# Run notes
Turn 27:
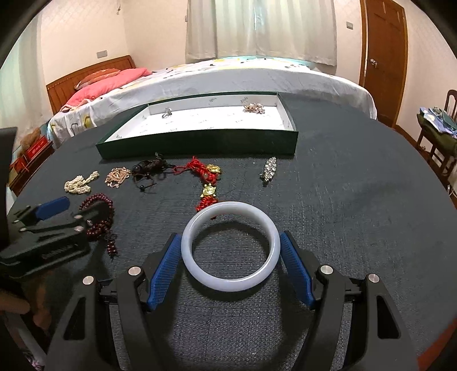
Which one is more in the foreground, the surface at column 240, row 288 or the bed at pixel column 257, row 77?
the surface at column 240, row 288
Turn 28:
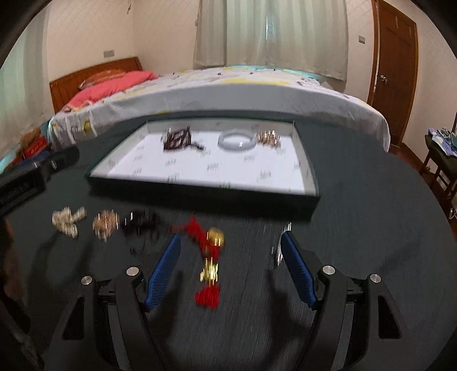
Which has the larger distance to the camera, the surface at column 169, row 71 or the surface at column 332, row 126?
the surface at column 169, row 71
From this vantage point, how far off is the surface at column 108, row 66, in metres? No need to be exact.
~1.20 metres
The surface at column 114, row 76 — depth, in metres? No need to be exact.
~1.04 metres
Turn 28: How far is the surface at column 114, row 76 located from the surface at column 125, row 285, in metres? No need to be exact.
~1.74 metres
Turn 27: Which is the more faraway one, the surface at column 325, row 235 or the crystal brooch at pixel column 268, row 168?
the crystal brooch at pixel column 268, row 168
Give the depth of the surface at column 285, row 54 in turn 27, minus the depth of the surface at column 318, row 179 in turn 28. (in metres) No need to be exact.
1.13 metres
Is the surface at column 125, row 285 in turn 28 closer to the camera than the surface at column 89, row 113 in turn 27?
yep
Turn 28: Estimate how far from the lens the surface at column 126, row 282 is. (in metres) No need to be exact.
~0.06 metres
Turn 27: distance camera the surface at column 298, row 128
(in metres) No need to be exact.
~0.28 metres
